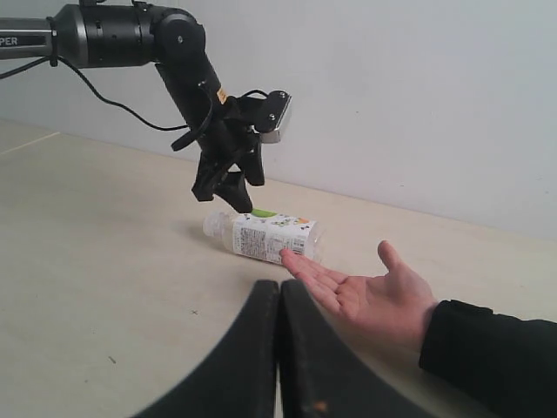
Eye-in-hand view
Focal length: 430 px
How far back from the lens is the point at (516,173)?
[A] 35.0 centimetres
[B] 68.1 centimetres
B
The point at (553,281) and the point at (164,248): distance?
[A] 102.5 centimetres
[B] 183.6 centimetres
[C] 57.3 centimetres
C
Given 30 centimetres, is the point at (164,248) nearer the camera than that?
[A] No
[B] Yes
A
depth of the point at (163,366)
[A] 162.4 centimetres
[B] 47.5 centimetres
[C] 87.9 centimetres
B
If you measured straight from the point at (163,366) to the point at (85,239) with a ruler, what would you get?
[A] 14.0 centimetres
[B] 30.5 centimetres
B
